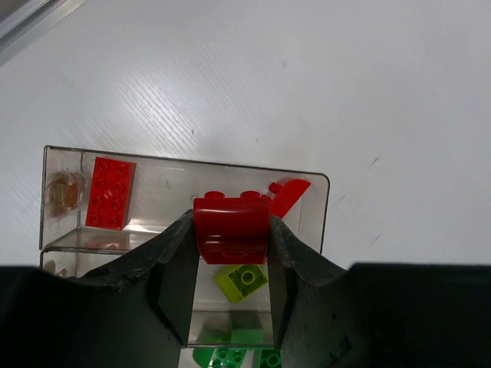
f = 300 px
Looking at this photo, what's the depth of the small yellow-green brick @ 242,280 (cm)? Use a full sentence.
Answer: From the lens, the small yellow-green brick @ 242,280 is about 29.5 cm away.
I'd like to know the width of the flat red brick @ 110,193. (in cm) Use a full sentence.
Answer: The real-world width of the flat red brick @ 110,193 is close to 3.5 cm.
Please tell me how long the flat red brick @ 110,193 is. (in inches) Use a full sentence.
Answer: From one end to the other, the flat red brick @ 110,193 is roughly 2.5 in.
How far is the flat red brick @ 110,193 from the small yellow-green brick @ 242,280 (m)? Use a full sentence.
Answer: The direct distance between the flat red brick @ 110,193 and the small yellow-green brick @ 242,280 works out to 0.148 m.
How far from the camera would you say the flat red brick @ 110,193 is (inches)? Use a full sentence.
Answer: The depth of the flat red brick @ 110,193 is 10.7 in.
